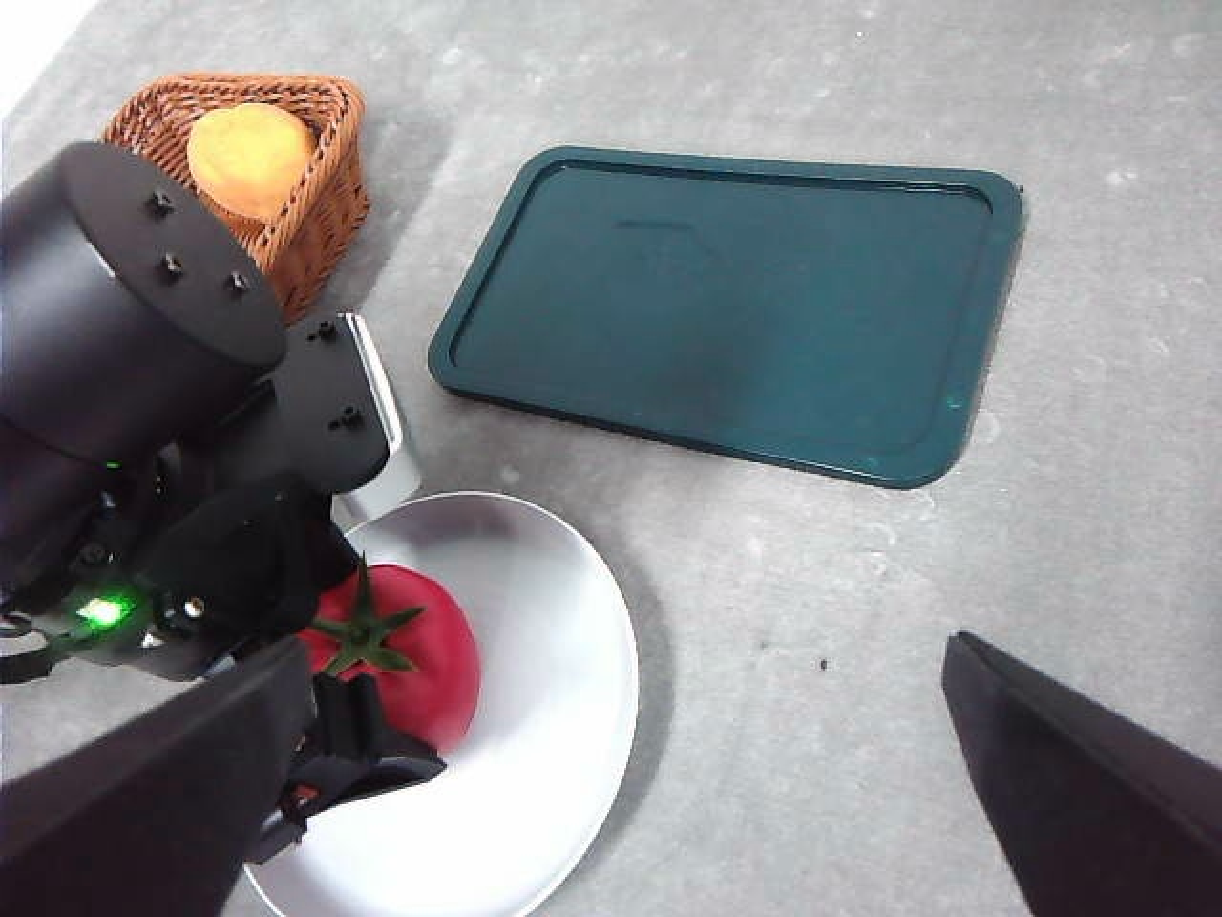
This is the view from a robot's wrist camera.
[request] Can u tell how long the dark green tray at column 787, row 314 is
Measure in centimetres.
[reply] 26.2 centimetres, roughly.
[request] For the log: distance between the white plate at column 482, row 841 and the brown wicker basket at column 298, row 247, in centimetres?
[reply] Straight line: 32.0 centimetres.
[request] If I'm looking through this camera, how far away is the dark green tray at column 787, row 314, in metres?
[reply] The dark green tray at column 787, row 314 sits about 0.398 metres away.
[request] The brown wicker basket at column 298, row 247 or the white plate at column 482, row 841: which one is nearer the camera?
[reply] The white plate, by the look of it.
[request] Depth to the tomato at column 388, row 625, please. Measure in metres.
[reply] About 0.305 metres from the camera.
